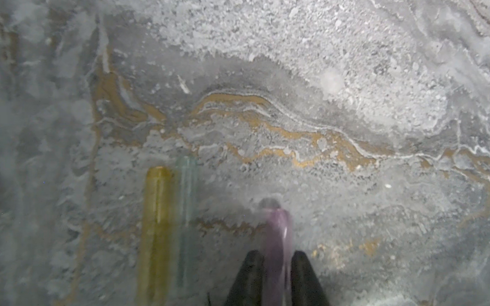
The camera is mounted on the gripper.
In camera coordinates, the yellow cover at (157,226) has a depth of 10 centimetres.
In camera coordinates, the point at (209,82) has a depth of 10 centimetres.
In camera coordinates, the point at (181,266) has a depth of 10 centimetres.
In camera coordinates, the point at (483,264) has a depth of 10 centimetres.
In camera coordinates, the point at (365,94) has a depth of 10 centimetres.
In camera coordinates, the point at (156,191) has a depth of 10 centimetres.
